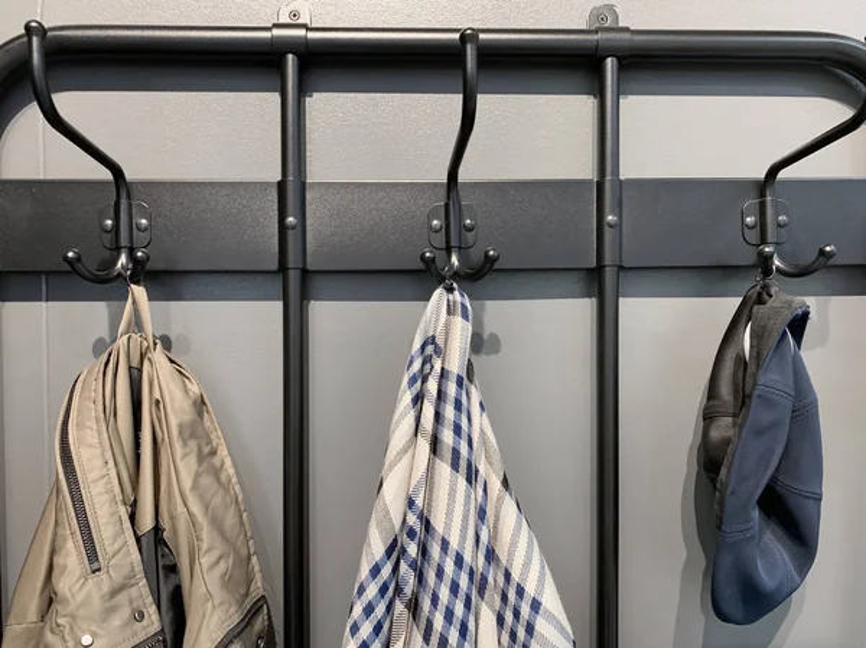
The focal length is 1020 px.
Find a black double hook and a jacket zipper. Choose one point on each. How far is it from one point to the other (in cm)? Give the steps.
Black double hook: pixel (123, 196), depth: about 83.1 cm
Jacket zipper: pixel (77, 489), depth: about 76.8 cm
Offset in the image plane: about 22.9 cm
Depth offset = 83.1 - 76.8 = 6.3 cm
Distance = sqrt(offset in the image plane^2 + depth offset^2) = sqrt(22.9^2 + 6.3^2) = 23.8 cm
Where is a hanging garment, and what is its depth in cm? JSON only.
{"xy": [764, 458], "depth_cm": 79.5}
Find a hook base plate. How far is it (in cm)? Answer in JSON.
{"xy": [137, 225], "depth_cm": 84.7}
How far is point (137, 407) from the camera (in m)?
0.822
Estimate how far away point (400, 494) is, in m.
0.783
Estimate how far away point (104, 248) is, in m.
0.847
